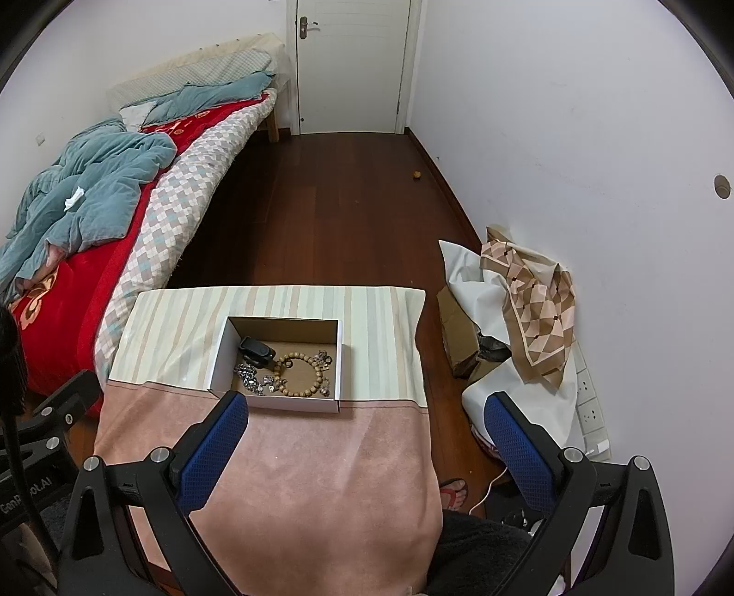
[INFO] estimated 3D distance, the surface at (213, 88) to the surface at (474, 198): 1801 mm
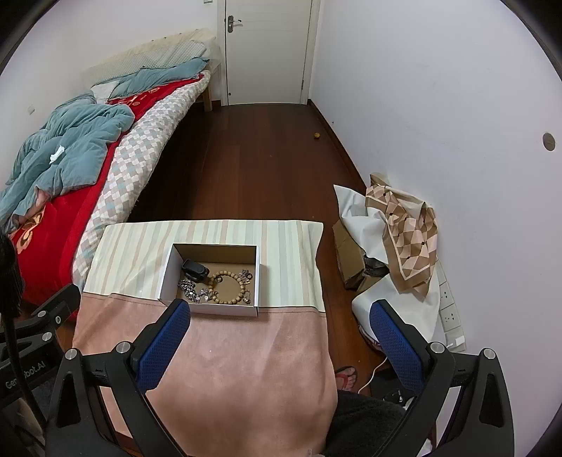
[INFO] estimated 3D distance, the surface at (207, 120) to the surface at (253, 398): 2114 mm
